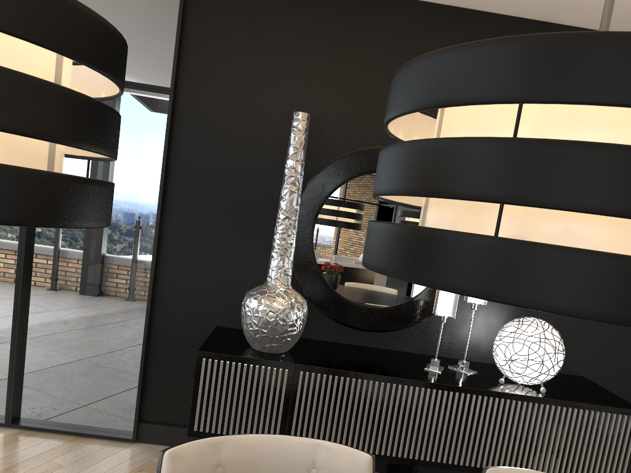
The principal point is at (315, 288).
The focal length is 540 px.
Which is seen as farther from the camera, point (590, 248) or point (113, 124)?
point (113, 124)

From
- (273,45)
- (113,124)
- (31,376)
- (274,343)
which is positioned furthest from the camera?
(31,376)

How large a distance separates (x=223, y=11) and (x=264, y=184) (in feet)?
3.12

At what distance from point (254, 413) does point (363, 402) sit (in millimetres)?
537

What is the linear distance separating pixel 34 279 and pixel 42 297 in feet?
0.35

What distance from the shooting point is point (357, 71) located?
303 cm

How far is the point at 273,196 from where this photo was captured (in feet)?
10.2

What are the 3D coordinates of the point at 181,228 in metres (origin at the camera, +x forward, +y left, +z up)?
(3.12, 0.77, 0.35)

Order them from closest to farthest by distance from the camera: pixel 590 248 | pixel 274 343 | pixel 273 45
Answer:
pixel 590 248
pixel 274 343
pixel 273 45

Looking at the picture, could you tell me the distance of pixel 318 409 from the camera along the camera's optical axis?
2.67m

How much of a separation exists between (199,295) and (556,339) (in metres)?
1.94

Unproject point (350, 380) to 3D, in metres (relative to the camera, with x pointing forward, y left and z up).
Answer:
(2.65, -0.17, -0.45)

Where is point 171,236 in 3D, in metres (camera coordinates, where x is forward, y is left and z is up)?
(3.12, 0.83, 0.30)

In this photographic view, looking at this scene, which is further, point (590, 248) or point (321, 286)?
point (321, 286)

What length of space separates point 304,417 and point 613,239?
224cm

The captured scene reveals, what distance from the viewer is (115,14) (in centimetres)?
295

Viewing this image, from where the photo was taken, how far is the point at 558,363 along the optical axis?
2.72m

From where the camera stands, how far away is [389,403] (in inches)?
105

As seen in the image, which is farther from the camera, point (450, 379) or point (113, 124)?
point (450, 379)

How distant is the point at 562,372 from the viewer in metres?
3.30

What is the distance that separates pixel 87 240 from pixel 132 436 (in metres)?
1.18

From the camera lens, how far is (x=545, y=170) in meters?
0.52

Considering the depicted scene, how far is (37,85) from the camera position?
0.59 m
